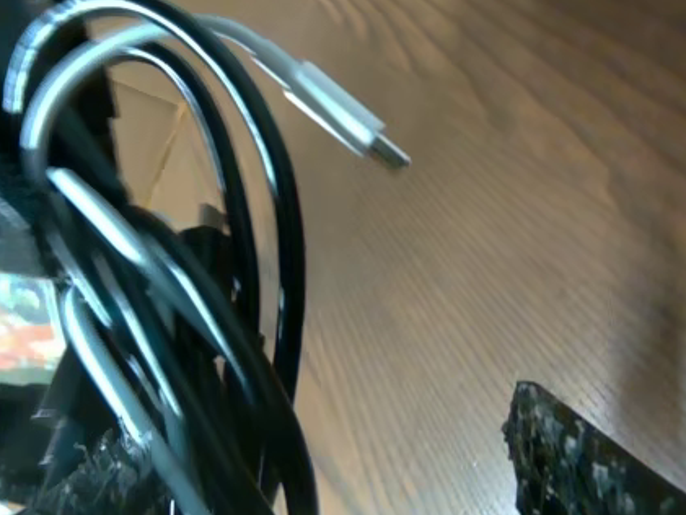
[request] Identify the one closer to the camera: the spot at pixel column 589, row 455 or the spot at pixel column 17, row 339.
[reply] the spot at pixel column 589, row 455
[request] What's the camera's distance to the spot at pixel column 427, row 170?
[reply] about 29.2 centimetres
[request] Depth comparison between the spot at pixel column 243, row 367 and the spot at pixel column 589, row 284: which is farther?
[reply] the spot at pixel column 589, row 284
